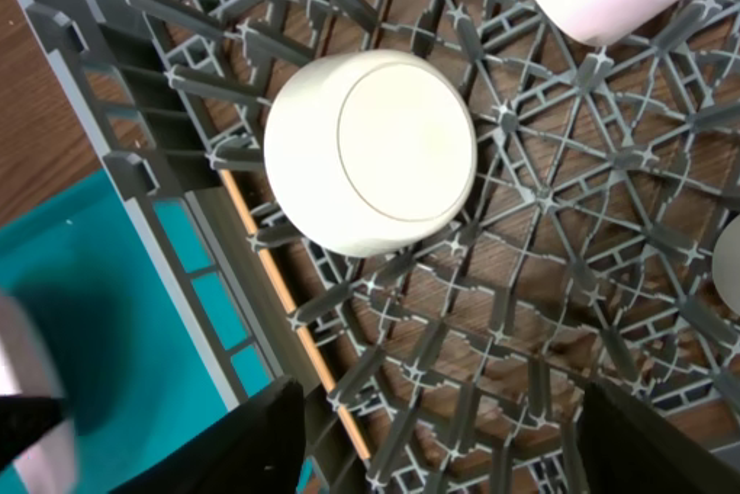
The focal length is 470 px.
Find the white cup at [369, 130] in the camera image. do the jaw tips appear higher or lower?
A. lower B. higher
A. lower
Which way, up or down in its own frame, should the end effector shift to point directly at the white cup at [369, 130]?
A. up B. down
A. up
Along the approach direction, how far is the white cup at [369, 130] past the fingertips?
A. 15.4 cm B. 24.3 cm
A. 15.4 cm
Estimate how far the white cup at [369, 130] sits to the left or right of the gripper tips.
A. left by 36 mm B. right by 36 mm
A. left by 36 mm
